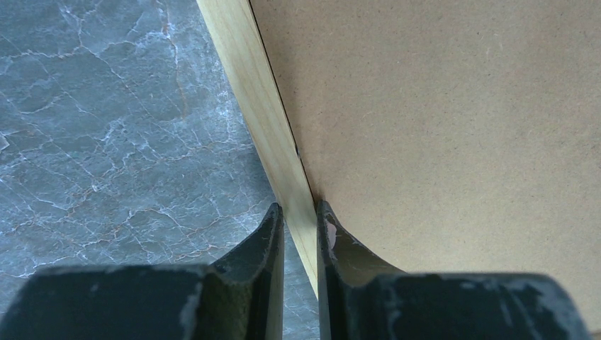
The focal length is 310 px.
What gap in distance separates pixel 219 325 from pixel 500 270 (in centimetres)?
20.8

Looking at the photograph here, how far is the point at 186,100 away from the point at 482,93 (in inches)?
4.87

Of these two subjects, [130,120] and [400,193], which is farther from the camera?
[400,193]

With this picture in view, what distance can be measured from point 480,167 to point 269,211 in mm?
104

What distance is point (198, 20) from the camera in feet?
0.364

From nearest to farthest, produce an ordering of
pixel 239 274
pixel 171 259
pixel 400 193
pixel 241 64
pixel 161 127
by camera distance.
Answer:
pixel 239 274 < pixel 241 64 < pixel 161 127 < pixel 400 193 < pixel 171 259

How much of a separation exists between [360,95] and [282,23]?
0.041 metres

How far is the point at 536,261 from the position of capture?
189 mm

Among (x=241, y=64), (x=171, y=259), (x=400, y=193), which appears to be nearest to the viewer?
(x=241, y=64)

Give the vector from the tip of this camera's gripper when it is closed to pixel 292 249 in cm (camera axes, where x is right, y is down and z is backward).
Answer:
(-0.5, 2.6, -2.6)

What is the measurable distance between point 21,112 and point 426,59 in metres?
0.164

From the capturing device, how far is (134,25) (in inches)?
4.35

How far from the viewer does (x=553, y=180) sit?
0.509ft

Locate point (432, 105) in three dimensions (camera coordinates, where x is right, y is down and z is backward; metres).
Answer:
(0.054, -0.028, -0.129)

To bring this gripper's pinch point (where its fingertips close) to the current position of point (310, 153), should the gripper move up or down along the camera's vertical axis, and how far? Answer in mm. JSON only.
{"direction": "up", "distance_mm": 26}

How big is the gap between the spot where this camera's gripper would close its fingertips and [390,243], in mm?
59

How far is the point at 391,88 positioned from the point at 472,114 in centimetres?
4.0

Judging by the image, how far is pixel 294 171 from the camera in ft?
0.440

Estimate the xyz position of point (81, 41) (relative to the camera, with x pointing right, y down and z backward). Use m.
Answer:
(-0.083, -0.048, -0.112)

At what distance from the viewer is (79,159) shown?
0.137 meters

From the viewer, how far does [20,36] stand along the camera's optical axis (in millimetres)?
110

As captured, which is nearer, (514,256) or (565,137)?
(565,137)

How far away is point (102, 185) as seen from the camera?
0.144 metres

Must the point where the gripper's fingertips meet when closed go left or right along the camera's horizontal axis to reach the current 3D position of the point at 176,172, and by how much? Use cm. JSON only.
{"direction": "left", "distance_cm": 5.9}

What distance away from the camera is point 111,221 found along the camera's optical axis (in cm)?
15.6

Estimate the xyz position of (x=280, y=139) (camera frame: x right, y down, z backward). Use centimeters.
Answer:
(-1.0, -1.3, -12.6)

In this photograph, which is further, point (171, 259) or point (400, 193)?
point (171, 259)
